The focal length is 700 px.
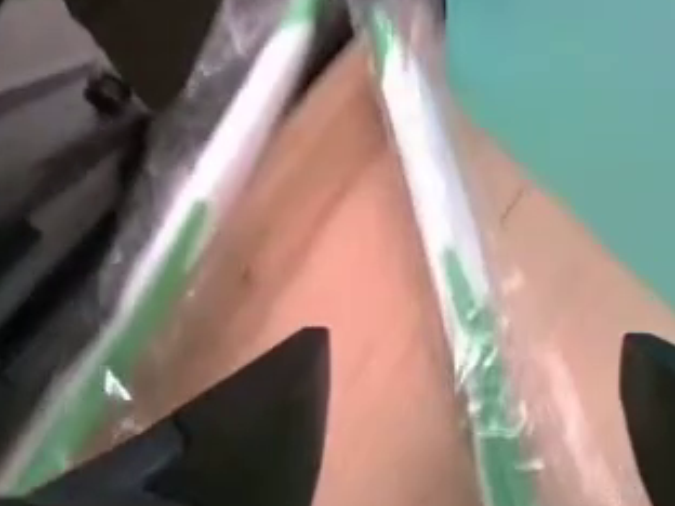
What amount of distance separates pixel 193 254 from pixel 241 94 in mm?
34

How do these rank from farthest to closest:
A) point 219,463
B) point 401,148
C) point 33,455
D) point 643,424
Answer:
point 401,148 > point 33,455 > point 643,424 > point 219,463

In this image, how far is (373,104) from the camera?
147 millimetres

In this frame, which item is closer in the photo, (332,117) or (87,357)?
(87,357)

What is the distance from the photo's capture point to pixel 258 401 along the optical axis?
0.081m

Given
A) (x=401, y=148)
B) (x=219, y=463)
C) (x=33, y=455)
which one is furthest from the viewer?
(x=401, y=148)

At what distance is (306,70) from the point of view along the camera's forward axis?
14.8 cm

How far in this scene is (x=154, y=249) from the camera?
0.427 ft

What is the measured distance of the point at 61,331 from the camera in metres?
0.127

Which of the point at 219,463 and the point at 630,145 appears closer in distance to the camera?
the point at 219,463

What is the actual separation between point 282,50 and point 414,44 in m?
0.028

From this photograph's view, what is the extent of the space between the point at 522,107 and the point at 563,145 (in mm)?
12

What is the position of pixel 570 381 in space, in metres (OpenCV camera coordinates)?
(0.044, 0.024, 0.129)

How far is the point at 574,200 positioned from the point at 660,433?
0.063m

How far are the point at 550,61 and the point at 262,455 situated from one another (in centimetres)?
11.3

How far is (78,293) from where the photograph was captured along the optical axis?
5.14 inches

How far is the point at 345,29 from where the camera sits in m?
0.152

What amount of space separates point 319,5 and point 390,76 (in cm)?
2.3

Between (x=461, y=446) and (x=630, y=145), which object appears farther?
(x=630, y=145)

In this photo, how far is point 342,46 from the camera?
15.1 centimetres

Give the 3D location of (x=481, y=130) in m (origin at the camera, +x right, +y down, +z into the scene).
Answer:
(0.030, -0.026, 0.145)

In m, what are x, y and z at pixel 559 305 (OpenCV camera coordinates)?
(0.043, 0.010, 0.134)

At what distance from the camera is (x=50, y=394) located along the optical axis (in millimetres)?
123
